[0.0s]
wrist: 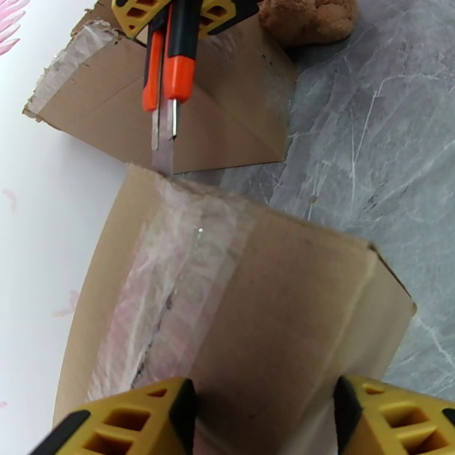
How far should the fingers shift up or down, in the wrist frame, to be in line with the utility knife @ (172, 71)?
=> Just 9.3 cm up.
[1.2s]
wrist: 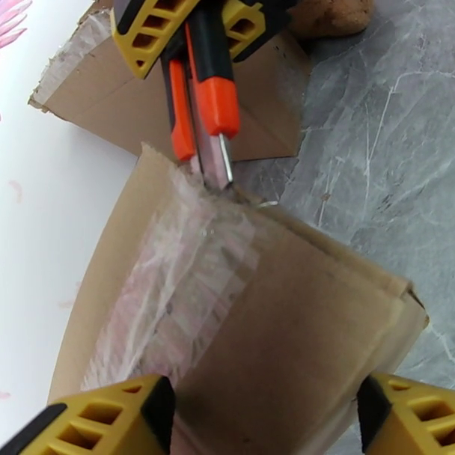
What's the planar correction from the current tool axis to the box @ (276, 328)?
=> Correction is 0.0 cm right and 1.7 cm up.
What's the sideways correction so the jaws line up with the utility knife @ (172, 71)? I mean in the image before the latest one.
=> For the utility knife @ (172, 71): 4.5 cm left.
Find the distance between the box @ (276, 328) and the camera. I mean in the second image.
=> Depth: 9.2 cm.
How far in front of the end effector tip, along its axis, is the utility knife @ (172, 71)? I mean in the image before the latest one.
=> Close to 8.3 cm.
